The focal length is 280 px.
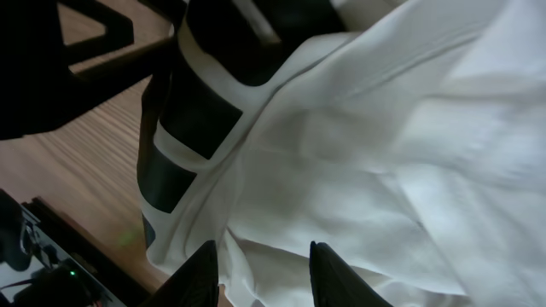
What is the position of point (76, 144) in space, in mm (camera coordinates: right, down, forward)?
(-208, -9, 293)

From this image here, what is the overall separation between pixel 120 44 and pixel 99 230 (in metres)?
0.269

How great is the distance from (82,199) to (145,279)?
12.4 centimetres

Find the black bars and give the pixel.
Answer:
[200,111]

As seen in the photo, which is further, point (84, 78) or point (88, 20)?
point (88, 20)

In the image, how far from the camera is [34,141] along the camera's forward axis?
339 mm

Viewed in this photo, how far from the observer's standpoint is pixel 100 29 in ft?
0.702

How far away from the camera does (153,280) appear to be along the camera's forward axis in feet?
1.059

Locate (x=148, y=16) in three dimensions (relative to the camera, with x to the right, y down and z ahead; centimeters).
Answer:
(-8.3, -9.3, 18.8)

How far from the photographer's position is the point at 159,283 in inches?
12.48

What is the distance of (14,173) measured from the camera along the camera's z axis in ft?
1.342

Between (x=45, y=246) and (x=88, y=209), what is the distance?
10.5 cm

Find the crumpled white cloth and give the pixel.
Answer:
[367,162]

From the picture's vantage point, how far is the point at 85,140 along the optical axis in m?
0.281

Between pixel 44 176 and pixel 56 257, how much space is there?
109mm

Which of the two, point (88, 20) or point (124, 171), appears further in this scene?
point (124, 171)

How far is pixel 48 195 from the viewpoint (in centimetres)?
37.9

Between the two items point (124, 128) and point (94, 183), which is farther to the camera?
point (94, 183)

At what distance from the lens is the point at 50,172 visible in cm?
35.0
